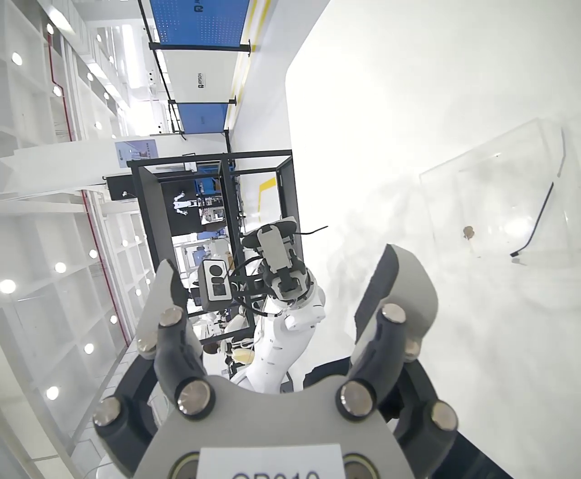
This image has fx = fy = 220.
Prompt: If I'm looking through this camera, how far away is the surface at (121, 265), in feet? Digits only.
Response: 15.4

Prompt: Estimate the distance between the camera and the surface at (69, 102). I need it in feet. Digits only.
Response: 10.8

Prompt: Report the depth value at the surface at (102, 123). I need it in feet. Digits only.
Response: 13.5

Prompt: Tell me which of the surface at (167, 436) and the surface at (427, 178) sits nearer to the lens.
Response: surface at (167, 436)

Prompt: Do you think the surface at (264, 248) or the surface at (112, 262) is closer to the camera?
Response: surface at (264, 248)

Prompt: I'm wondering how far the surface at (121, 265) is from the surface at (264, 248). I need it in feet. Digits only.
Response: 18.9

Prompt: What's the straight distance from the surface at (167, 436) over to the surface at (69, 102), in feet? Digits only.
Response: 17.7

